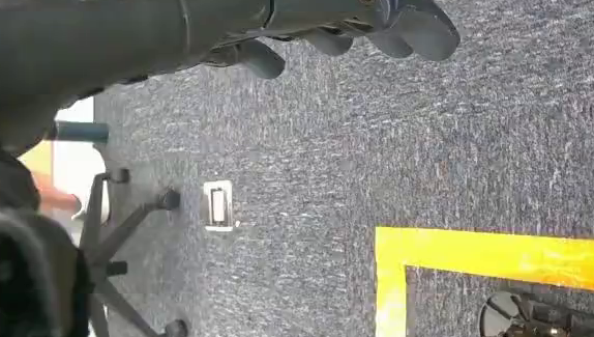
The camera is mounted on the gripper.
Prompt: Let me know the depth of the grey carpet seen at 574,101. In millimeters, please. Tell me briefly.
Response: Its depth is about 607 mm.

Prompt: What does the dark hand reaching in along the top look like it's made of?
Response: Plastic or metal, with greyish fingertips

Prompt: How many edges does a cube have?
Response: Twelve edges

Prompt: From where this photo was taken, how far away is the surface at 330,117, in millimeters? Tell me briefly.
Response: 926 mm.

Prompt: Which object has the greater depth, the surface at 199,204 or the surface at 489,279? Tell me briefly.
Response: The surface at 199,204, I'd say.

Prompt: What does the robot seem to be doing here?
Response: It's holding its open hand over the floor, but no clear task can be seen.

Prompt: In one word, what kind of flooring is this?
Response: Carpet

